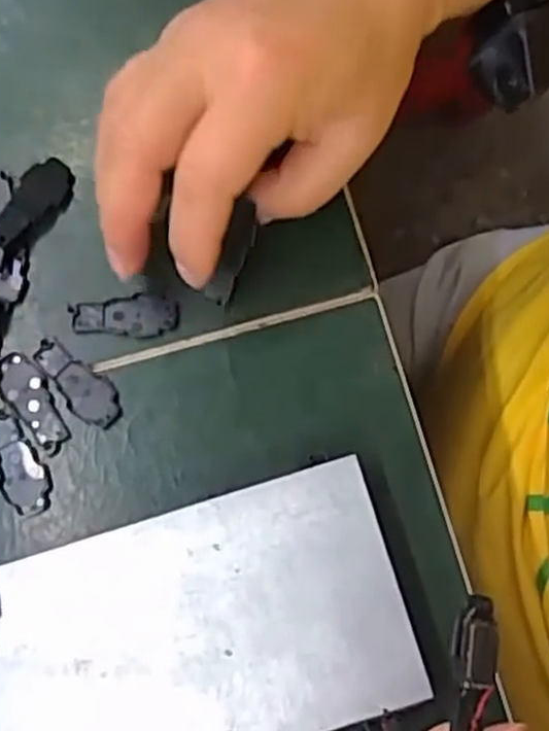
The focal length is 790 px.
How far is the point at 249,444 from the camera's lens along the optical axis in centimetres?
28.1

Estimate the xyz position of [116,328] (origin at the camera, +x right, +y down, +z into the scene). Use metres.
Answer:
(-0.058, -0.013, 0.293)

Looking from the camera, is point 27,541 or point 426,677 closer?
point 426,677

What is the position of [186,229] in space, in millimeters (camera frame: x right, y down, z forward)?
(-28, -43, 252)

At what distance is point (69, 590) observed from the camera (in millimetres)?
258

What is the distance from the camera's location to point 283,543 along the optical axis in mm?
256

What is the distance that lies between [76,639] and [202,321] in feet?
0.382

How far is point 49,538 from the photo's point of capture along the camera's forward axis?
0.276 meters

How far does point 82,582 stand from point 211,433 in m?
0.066

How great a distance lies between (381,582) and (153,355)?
11.4 centimetres

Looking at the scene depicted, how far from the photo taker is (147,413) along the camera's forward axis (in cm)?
28.7

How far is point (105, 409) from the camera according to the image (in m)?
0.287

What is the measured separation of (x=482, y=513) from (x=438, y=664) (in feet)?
0.412

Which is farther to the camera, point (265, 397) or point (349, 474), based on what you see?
point (265, 397)

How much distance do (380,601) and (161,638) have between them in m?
0.071

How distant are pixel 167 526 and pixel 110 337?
0.248ft

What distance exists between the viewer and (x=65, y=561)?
0.855 feet

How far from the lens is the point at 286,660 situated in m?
0.248

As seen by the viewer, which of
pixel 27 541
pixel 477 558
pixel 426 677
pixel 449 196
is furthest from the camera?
pixel 449 196

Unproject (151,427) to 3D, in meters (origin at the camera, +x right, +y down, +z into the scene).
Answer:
(-0.044, 0.022, 0.285)

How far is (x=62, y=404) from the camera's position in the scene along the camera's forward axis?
28.7cm

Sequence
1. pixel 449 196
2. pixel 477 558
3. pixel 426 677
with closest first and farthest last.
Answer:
pixel 426 677 → pixel 477 558 → pixel 449 196
